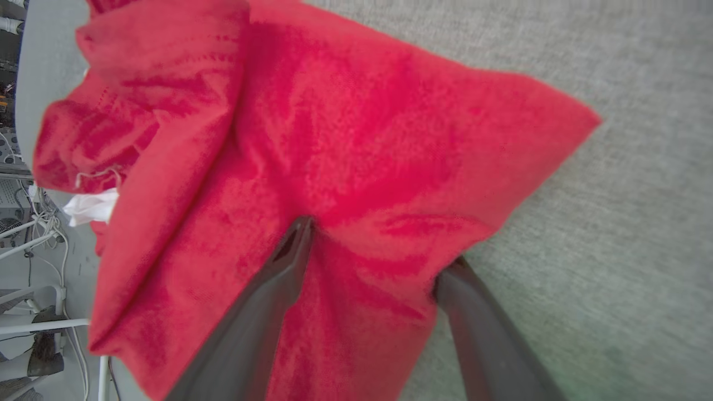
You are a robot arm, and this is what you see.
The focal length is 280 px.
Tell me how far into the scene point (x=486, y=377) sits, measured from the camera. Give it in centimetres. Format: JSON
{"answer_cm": 6.0}
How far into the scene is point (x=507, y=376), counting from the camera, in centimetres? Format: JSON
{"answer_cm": 5.7}
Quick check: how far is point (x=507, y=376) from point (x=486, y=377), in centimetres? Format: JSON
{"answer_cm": 0.5}
